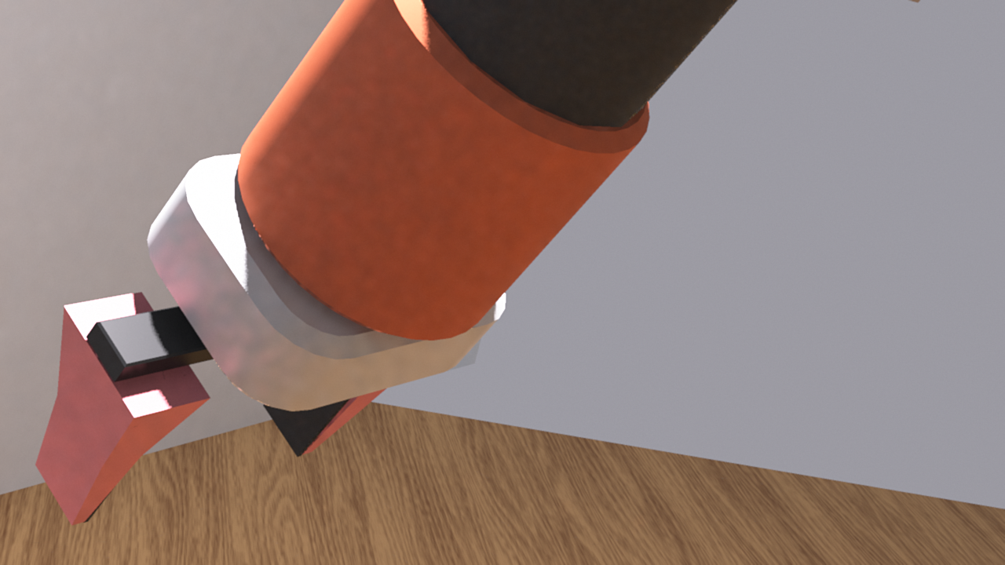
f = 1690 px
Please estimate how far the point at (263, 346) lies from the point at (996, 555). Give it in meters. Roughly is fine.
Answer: 4.3 m.
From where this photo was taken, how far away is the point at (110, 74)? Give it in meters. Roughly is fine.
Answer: 3.1 m.
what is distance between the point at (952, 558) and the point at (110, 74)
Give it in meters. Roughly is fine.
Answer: 2.4 m.
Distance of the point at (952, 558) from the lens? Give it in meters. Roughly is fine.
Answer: 4.3 m.
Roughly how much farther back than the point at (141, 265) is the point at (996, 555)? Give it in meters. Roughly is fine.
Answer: 1.0 m.
